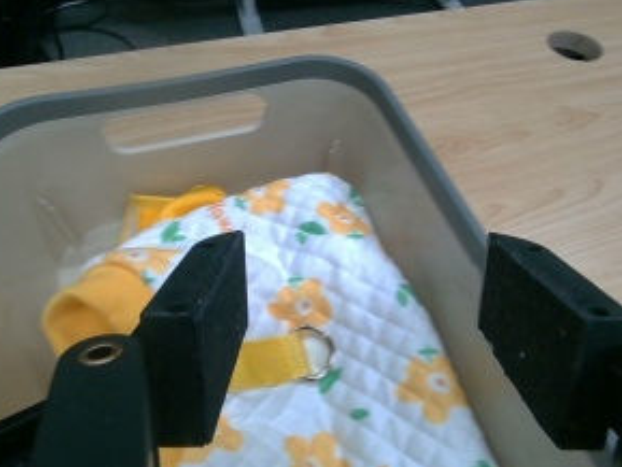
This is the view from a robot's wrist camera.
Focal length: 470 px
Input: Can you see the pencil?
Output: nope
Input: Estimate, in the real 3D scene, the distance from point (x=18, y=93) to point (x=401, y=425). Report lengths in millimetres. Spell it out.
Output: three hundred fifty millimetres
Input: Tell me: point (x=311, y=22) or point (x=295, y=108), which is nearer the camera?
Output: point (x=295, y=108)
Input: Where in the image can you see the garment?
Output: (x=349, y=295)
